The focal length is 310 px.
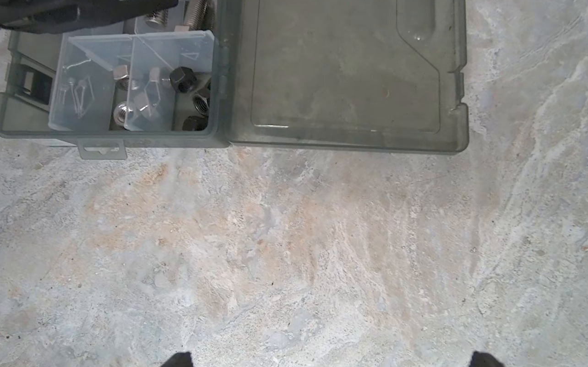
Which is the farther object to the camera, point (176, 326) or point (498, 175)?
point (176, 326)

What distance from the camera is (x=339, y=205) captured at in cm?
26.9

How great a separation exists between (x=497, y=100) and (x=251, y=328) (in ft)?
0.924

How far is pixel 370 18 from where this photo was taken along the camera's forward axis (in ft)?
0.946

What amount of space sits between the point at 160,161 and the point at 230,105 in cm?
9.5

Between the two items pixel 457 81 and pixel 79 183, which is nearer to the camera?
pixel 457 81

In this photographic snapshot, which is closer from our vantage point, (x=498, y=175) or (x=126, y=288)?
(x=498, y=175)

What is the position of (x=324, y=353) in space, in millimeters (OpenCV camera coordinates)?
(27, 133, 251)

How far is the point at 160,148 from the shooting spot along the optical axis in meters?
0.319

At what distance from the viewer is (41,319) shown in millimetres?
316

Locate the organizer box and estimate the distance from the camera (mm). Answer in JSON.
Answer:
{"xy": [110, 140], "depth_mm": 273}

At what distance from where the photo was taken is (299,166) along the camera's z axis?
0.928 ft

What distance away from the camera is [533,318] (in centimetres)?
21.8

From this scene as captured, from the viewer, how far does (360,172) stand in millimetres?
269

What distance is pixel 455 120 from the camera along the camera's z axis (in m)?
0.255

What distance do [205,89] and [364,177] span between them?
0.527 feet

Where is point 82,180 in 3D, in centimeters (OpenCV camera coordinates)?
(-20.5, -0.2, 33.2)

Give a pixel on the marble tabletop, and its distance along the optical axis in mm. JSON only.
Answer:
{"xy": [333, 256], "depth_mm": 263}

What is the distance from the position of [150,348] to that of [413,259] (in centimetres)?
24.2
